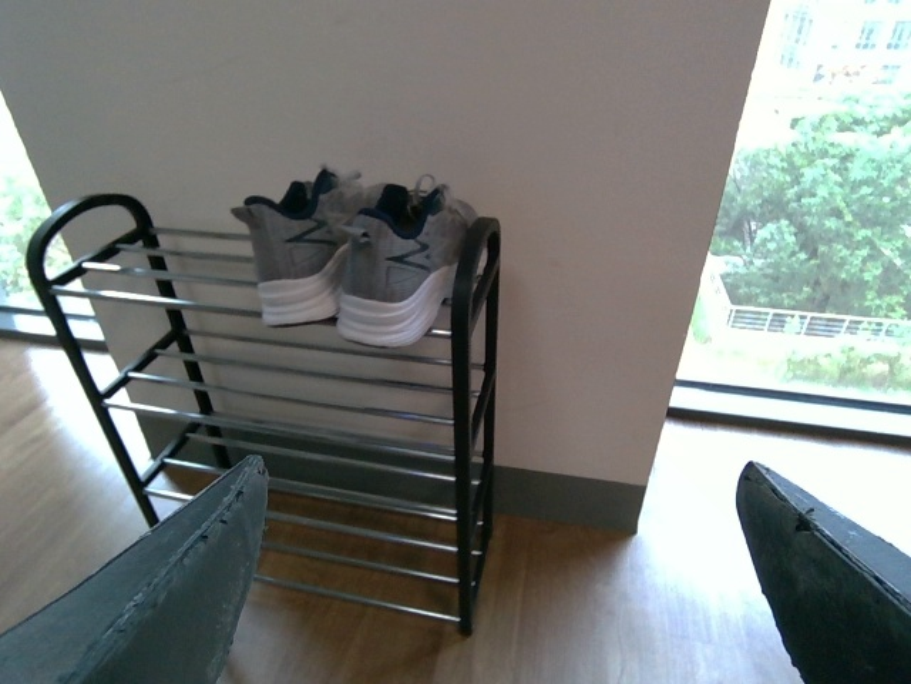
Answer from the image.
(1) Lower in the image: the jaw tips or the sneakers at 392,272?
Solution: the jaw tips
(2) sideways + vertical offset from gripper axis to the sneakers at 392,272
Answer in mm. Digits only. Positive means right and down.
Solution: [-59, 102]
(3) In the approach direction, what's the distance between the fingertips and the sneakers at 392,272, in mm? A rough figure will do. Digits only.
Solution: 340
